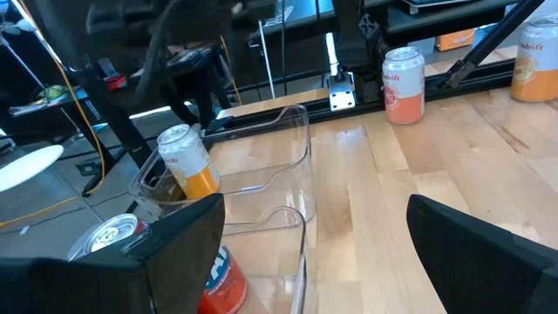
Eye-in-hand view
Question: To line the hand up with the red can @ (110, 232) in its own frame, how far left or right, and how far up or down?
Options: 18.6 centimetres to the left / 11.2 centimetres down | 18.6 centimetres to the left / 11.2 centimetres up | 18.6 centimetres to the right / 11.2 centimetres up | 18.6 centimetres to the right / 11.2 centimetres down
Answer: 18.6 centimetres to the left / 11.2 centimetres down

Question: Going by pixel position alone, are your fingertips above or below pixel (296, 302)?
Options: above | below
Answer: above

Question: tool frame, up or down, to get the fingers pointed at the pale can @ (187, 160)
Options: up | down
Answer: down

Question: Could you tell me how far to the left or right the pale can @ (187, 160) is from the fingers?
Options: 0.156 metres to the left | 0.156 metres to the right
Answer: 0.156 metres to the left

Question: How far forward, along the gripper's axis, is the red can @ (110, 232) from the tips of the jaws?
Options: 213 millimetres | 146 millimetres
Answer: 146 millimetres

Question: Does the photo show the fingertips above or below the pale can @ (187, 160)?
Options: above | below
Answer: below

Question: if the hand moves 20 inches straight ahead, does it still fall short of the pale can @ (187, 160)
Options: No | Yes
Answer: No

